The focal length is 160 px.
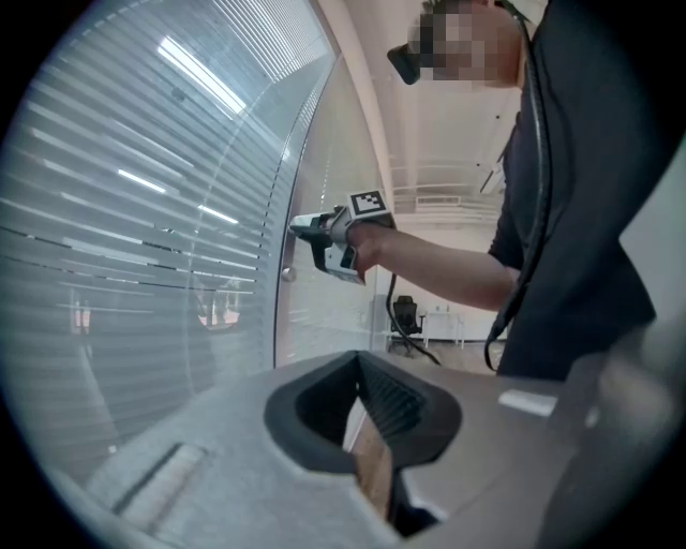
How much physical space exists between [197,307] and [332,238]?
0.232 m

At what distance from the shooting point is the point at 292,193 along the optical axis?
14.46 inches

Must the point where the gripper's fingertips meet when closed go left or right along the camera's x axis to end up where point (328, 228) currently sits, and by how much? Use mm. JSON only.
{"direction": "left", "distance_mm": 41}

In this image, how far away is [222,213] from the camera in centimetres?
21.3

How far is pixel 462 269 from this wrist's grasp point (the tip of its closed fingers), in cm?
20.4

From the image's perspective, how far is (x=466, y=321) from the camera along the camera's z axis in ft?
9.144

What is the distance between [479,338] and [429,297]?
144.0cm

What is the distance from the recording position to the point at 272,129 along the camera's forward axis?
276mm

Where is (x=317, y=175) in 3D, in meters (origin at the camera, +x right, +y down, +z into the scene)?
(-0.097, -0.314, 0.472)

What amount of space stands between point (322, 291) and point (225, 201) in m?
0.378

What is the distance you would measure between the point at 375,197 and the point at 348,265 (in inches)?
4.95

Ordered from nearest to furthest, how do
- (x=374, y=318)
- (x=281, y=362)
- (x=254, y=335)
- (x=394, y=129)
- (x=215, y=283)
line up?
(x=215, y=283)
(x=254, y=335)
(x=281, y=362)
(x=374, y=318)
(x=394, y=129)

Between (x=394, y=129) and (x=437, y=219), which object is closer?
(x=394, y=129)

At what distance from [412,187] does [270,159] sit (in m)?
3.584

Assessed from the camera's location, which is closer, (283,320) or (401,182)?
(283,320)

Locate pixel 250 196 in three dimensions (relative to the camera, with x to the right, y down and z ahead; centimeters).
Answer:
(-18.2, -14.2, 26.0)

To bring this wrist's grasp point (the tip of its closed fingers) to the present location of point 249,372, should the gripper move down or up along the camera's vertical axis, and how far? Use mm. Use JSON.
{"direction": "down", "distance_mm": 142}

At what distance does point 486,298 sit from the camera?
0.215 meters

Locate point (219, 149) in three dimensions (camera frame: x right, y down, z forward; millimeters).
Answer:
(-207, -199, 182)

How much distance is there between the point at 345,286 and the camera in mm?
725

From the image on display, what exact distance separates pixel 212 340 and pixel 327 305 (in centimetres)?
38.9

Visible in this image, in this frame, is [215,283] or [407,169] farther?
[407,169]

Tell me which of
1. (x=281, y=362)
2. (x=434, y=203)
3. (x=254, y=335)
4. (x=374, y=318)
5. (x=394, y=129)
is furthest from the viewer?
(x=434, y=203)

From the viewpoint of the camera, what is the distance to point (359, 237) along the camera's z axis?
254mm

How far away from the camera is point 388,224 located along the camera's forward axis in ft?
0.862

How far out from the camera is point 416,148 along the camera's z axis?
217.3 cm

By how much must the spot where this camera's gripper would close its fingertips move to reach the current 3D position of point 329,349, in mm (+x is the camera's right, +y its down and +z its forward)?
(-77, 237, 468)
